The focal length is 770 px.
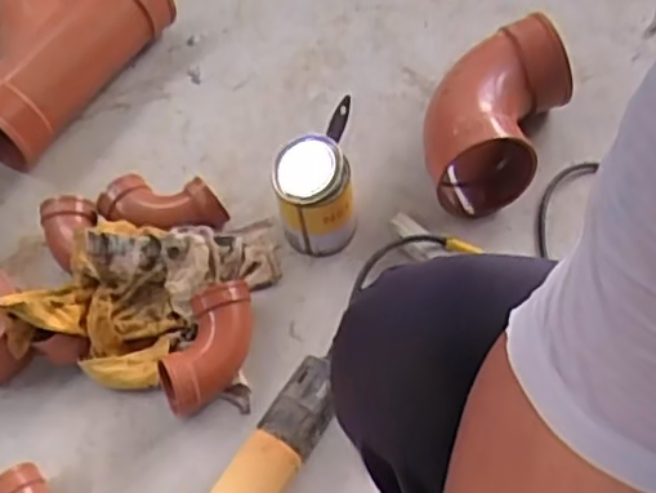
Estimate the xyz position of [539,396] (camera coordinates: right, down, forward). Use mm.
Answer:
(72, 51, 261)

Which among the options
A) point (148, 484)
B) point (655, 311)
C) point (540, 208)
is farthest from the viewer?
point (540, 208)

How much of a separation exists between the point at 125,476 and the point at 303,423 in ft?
0.641

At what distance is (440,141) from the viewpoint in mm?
795

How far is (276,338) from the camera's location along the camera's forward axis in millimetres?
821

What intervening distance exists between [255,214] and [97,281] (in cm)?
19.0

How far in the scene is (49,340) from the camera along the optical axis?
799 millimetres

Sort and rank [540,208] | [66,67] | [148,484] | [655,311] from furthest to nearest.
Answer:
[66,67]
[540,208]
[148,484]
[655,311]

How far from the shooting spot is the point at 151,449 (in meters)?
0.773

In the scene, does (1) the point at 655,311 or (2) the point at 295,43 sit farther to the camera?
(2) the point at 295,43

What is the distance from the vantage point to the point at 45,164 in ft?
3.152

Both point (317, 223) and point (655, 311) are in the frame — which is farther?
point (317, 223)

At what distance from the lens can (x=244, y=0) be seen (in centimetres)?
102.3

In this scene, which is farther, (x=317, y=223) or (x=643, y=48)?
(x=643, y=48)

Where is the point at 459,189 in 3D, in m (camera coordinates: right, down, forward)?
(0.146, -0.064, 0.857)

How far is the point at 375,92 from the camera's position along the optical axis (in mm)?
955

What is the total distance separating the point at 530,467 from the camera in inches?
10.25

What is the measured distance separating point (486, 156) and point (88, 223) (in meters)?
0.443

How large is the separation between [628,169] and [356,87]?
0.752 meters

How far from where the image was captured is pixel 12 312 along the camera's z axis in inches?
30.55

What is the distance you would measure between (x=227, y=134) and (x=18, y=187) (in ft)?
0.881

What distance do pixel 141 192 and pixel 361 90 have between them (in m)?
0.296

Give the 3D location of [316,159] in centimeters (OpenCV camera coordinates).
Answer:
(-1.2, -8.9, 79.0)
